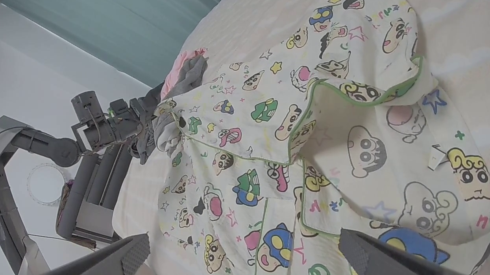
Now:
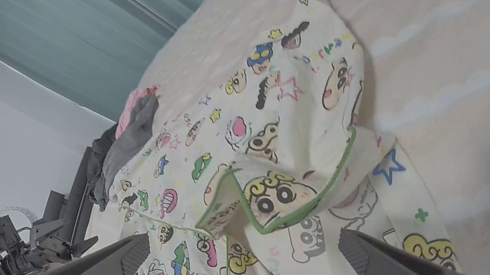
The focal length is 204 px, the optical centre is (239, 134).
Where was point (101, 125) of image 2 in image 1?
[142, 89]
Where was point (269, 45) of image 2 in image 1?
[329, 8]
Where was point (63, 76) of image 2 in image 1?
[104, 41]
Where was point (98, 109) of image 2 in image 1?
[137, 75]
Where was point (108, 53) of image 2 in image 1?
[150, 20]
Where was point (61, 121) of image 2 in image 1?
[101, 84]
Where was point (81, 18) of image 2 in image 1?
out of view
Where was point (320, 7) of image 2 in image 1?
out of view
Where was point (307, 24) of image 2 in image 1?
out of view
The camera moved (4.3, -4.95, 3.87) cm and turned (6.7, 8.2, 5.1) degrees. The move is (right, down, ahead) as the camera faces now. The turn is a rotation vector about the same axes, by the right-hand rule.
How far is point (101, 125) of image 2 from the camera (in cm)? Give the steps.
Same point in image 1: (142, 89)
Lens distortion: too large to triangulate
Depth by eye ~ 232.2 cm
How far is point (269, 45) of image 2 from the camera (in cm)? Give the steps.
Same point in image 1: (329, 8)
Lens distortion: too large to triangulate
Depth by eye ~ 28.6 cm
